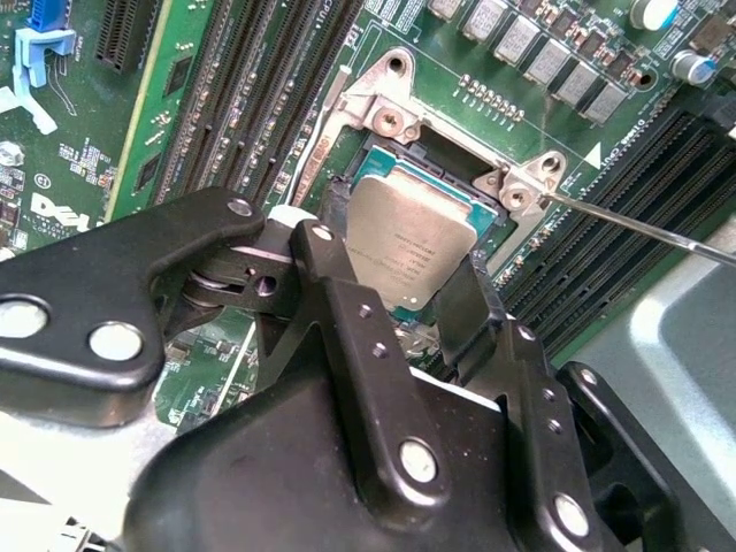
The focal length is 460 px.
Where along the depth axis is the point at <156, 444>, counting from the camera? Depth: 61 mm.
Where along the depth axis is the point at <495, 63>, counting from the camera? Depth: 124 mm.
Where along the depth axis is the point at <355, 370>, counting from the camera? Depth: 71 mm.
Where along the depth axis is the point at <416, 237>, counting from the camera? Depth: 146 mm.
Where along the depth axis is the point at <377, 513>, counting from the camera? Depth: 58 mm.
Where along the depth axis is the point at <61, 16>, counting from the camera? Depth: 119 mm.
